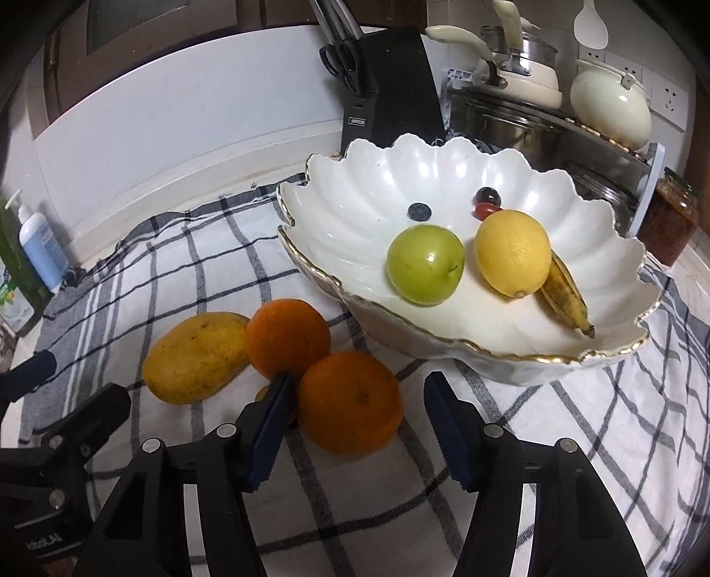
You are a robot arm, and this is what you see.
Q: Fingers open to 2.9 centimeters. Is the green apple narrow enough for them?
A: No
Q: quick one: does the yellow lemon move right or left to get to the white scalloped bowl at pixel (346, 217)?
A: Left
Q: The white scalloped bowl at pixel (346, 217) is staying where it is; to get the green apple there, must it go farther from the camera or closer to it?
A: Farther
Q: Is the white scalloped bowl at pixel (346, 217) a place that the yellow lemon reaches by moving closer to the camera or farther from the camera?
A: Farther
